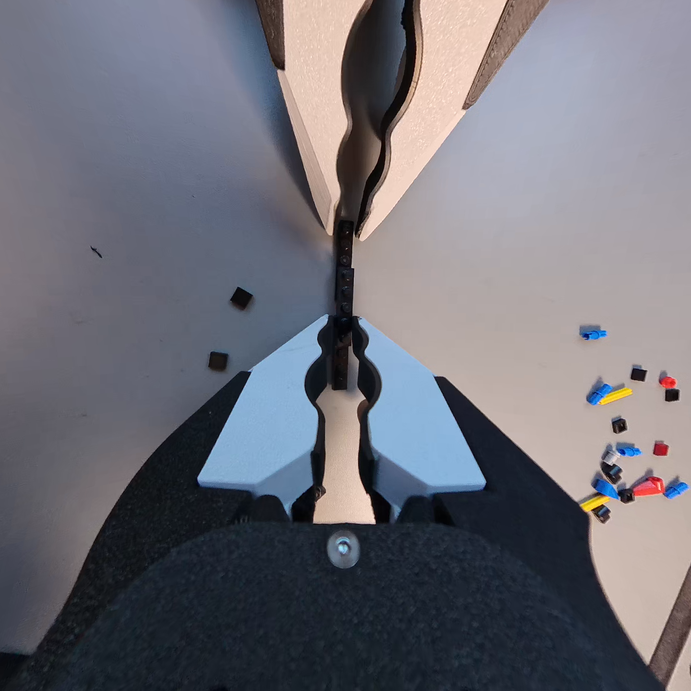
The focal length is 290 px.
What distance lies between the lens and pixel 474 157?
0.519 feet

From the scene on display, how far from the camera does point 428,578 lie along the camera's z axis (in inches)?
1.81

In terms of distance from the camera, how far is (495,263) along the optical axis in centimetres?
16.8

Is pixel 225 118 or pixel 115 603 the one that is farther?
pixel 225 118

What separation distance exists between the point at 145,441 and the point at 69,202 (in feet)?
0.38

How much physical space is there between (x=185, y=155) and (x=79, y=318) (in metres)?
0.09

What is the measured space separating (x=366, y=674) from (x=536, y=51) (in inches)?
10.05

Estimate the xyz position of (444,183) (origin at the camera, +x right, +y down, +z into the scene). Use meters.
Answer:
(0.054, -0.088, 0.157)

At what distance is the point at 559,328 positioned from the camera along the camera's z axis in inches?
7.07

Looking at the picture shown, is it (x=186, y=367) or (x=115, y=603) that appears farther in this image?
(x=186, y=367)

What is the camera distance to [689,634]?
232mm

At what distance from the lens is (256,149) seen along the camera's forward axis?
14.0cm

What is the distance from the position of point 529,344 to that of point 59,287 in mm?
248

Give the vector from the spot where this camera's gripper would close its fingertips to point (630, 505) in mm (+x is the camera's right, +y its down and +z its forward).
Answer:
(203, 128, 53)

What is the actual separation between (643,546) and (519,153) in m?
0.29

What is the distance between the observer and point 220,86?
134 mm

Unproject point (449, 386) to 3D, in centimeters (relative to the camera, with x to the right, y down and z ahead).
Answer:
(3.2, 1.3, 9.1)

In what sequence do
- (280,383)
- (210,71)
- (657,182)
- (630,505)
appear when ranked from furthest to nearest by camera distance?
(630,505) > (657,182) > (210,71) > (280,383)

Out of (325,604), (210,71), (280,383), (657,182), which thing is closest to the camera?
(325,604)

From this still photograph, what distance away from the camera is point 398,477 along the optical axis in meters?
0.07

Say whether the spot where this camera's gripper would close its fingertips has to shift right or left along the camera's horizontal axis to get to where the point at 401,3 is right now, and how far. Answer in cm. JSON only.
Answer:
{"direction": "right", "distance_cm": 2.8}

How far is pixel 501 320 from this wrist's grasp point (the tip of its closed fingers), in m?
0.10

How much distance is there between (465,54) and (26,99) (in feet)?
0.57

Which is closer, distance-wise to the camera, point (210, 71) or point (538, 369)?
point (210, 71)

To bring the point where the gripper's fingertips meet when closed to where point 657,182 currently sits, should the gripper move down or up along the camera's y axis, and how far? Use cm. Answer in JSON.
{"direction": "up", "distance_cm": 8.6}

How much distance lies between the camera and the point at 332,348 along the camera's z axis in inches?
6.12

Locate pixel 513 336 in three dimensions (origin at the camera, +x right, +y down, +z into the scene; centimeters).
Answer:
(10.1, -0.5, 17.5)
